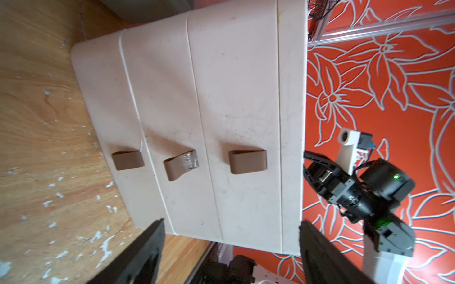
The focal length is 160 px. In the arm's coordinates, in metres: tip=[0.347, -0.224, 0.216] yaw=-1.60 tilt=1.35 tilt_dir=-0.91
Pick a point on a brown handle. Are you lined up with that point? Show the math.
Brown handle: pixel (247, 161)
Going straight down, the gripper lands at: (28, 208)
Error right in the image ≈ 0.055 m
Error up in the image ≈ 0.041 m
Image right, in the arm's axes = (cos(yaw), sin(yaw)) = (cos(-1.60), sin(-1.60)) = (-0.029, -1.000)
Image up, in the arm's axes = (-sin(yaw), cos(yaw)) = (1.000, -0.029)
Move = error right · image right + error up · image up = 0.055 · (-0.029, -1.000) + 0.041 · (1.000, -0.029) = (0.039, -0.056) m
New position = tip + move = (0.347, -0.224) + (0.039, -0.056) = (0.386, -0.280) m
Distance to move = √(0.039² + (-0.056)²) = 0.068 m
Lined up (within 0.02 m)? 0.068 ≥ 0.02, so no
